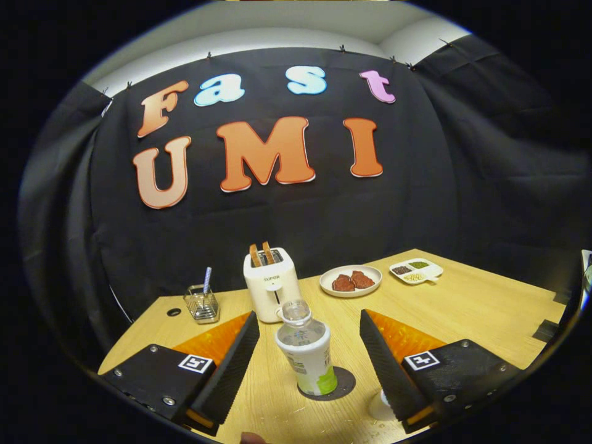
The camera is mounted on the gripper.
Depth estimate for the point at x=375, y=123, please. Answer in a sentence.
Answer: The depth of the point at x=375, y=123 is 747 millimeters.
How much distance lies between the point at x=406, y=277 and the point at x=286, y=294, point to point? Answer in a sentence.
Answer: Measured point to point, the point at x=406, y=277 and the point at x=286, y=294 are 336 millimeters apart.
Report the depth value at the divided dish near x=416, y=271. Answer in a sentence.
Answer: The divided dish near x=416, y=271 lies at roughly 502 millimeters from the camera.
Could you check if the white toaster near x=272, y=290 is closer to the camera than 200 millimeters? Answer yes or no.
Answer: no
